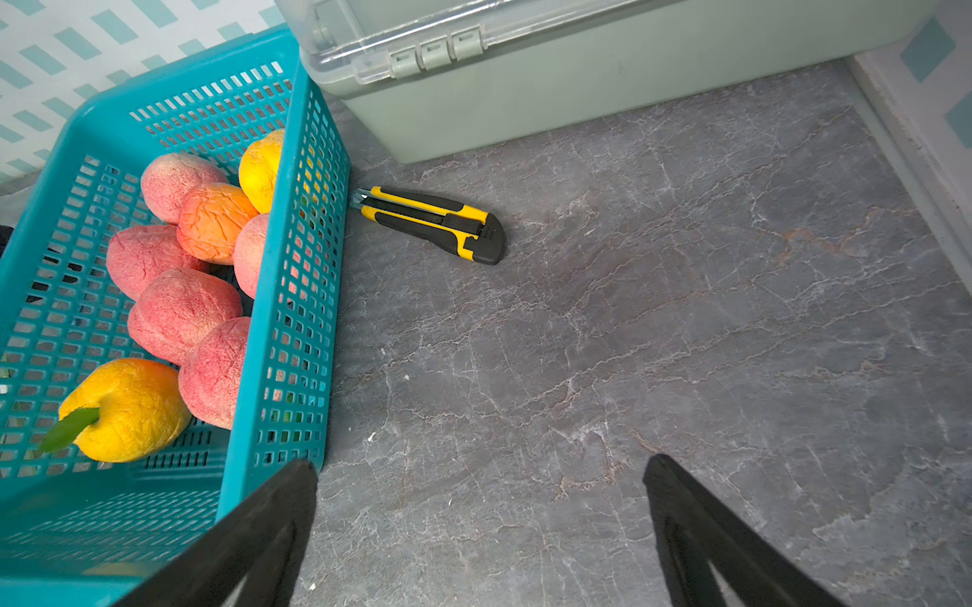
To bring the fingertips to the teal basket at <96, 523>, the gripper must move 10.0 inches to the left, 5.5 inches down and 2.9 inches forward.
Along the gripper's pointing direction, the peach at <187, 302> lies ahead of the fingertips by 6.6 inches.
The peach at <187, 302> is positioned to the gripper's left.
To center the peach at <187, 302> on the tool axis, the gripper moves 8.9 inches to the left and 1.4 inches down.
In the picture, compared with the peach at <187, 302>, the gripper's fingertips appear lower.
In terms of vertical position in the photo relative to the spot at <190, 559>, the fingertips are further up.
